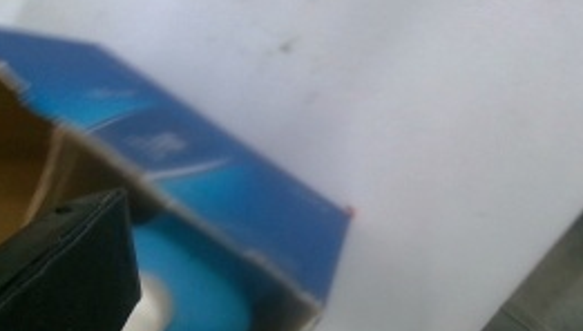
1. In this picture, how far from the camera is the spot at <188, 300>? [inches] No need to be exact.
9 inches.
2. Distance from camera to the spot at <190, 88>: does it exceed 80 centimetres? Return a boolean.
False
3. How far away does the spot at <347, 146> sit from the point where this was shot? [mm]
379 millimetres.
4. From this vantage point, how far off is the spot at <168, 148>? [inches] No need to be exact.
11 inches.
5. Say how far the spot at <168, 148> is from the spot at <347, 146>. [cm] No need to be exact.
15 centimetres.
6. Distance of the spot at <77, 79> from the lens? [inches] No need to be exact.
12 inches.
